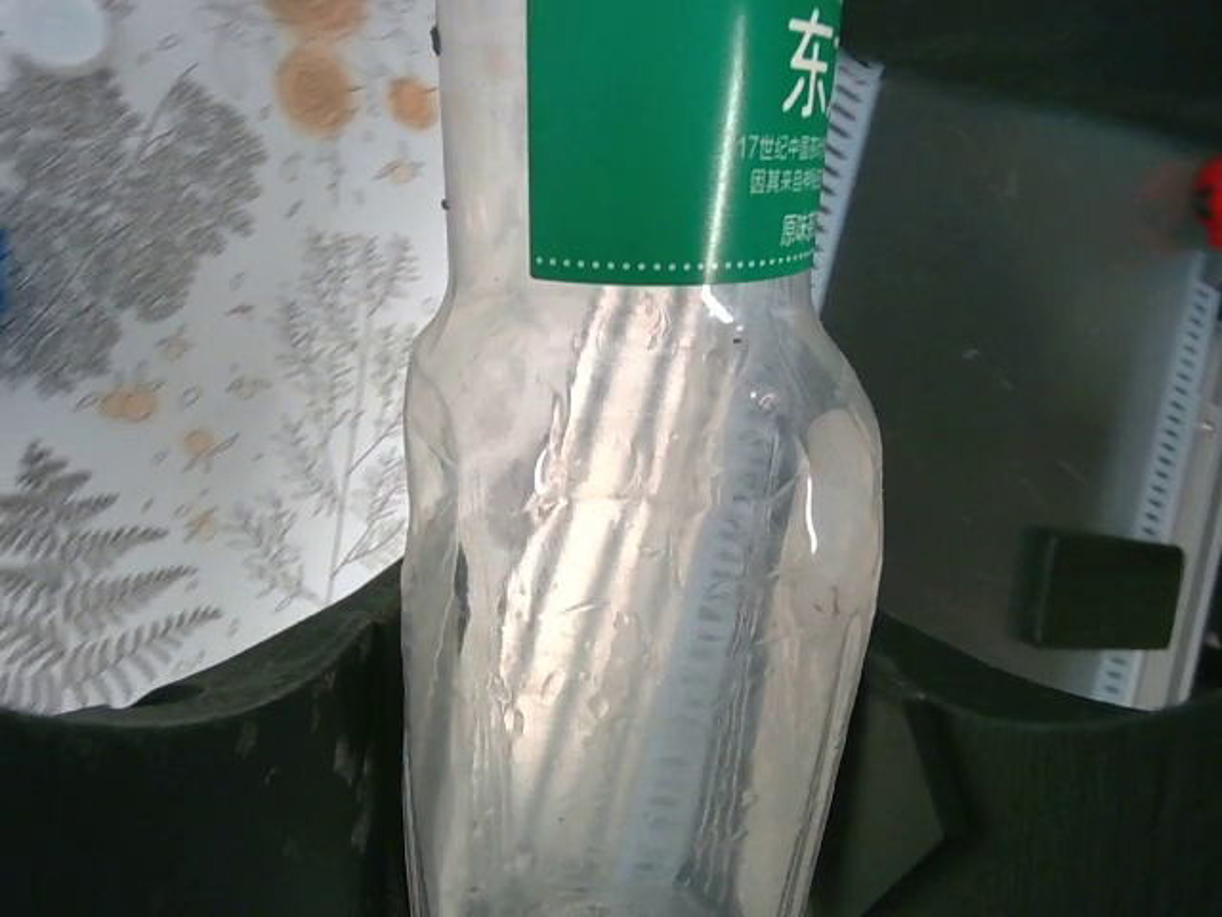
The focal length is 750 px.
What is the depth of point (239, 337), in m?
0.292
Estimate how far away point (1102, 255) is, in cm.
50.7
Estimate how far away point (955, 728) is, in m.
0.067
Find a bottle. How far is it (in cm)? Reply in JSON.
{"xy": [642, 562], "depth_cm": 7.3}
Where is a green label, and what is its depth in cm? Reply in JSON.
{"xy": [676, 109], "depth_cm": 6.3}
